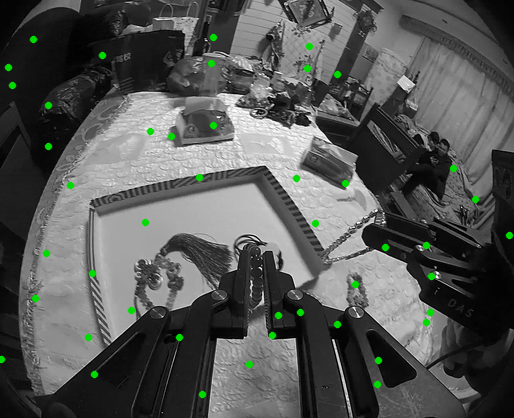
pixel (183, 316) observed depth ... 6.8 cm.
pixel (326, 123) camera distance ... 185.9 cm.
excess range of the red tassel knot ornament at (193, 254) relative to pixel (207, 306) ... 19.8 cm.
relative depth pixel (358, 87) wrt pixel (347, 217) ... 205.9 cm.
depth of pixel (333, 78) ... 269.9 cm.
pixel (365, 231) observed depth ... 13.3 cm.
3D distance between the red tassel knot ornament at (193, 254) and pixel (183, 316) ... 21.0 cm.
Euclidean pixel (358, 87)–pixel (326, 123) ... 158.3 cm.
